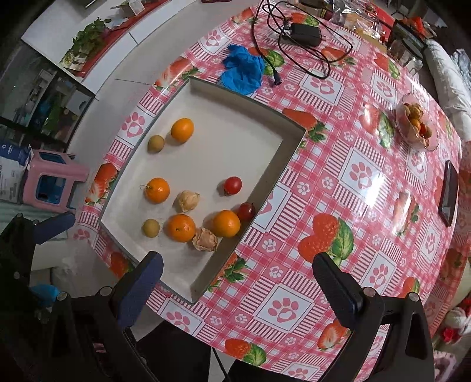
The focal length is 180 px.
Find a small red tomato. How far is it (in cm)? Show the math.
Pixel: (232, 184)
Edge pixels: (223, 188), (241, 183)
Apparent span = sqrt((241 - 223)^2 + (188 - 183)^2) = 19 px
Actual span: about 2.5 cm
Distance from the camera = focal length * actual span / apparent span = 180 * 2.5 / 19 = 23.7 cm
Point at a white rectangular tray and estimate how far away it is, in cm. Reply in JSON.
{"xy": [241, 138], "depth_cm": 25.6}
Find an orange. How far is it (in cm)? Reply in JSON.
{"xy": [180, 226], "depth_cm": 22.4}
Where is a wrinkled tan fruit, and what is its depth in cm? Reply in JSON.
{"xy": [151, 227], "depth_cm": 23.5}
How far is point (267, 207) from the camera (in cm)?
24.7
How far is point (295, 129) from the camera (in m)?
0.231
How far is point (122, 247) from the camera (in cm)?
22.8
